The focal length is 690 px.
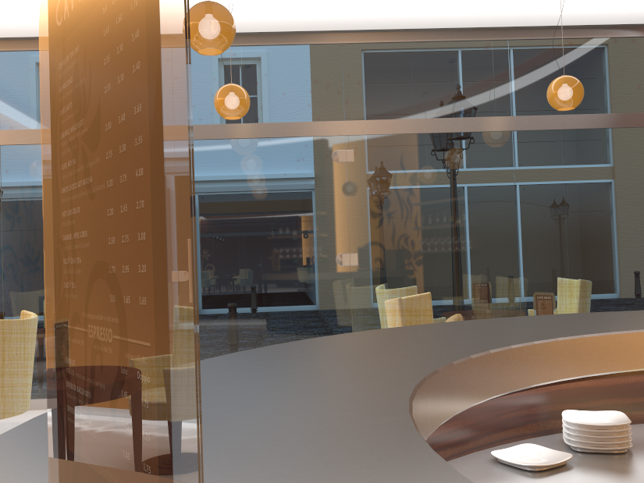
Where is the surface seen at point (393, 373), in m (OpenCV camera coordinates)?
(0.12, 0.23, 1.20)

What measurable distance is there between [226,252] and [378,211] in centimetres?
151

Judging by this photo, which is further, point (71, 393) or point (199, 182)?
point (199, 182)

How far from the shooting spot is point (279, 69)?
6671 millimetres

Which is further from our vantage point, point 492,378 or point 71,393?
point 492,378

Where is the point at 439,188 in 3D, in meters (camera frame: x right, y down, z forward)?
(1.14, -0.51, 6.73)

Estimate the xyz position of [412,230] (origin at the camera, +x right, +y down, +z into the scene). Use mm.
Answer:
(874, -106, 6700)

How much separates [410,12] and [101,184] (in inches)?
265

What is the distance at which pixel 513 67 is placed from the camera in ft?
22.3

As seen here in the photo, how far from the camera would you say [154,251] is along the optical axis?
1.03 feet

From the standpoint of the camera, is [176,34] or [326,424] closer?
[176,34]

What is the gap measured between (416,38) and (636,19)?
2.16 metres

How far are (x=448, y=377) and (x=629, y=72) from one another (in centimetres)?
655

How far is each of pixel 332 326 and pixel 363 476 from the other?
19.8ft

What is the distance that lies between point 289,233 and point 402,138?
1.44 metres

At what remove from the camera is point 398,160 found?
6.71 meters

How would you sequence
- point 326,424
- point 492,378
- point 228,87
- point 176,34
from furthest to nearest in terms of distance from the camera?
point 228,87 → point 492,378 → point 326,424 → point 176,34

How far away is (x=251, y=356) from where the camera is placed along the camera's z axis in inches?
57.9

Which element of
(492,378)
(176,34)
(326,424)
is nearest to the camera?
(176,34)

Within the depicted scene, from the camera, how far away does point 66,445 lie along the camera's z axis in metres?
0.45

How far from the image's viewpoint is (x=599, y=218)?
22.3 feet

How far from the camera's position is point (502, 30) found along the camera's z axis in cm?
680

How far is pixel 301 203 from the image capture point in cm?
665
